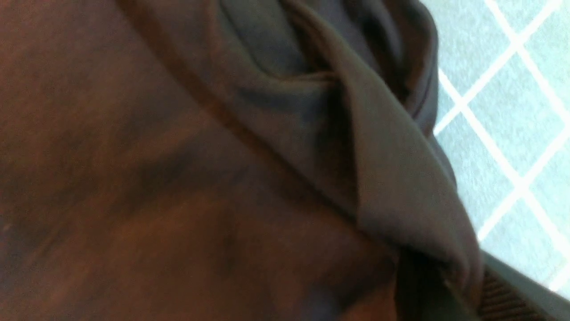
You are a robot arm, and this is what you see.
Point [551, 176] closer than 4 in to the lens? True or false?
False.
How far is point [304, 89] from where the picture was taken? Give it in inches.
6.1 in.
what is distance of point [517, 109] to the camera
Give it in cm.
18.6 cm.
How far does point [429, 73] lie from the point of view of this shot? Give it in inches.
6.4 in.
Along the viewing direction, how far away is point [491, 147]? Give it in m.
0.182 m.
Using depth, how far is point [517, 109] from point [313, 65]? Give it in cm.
9.9 cm.
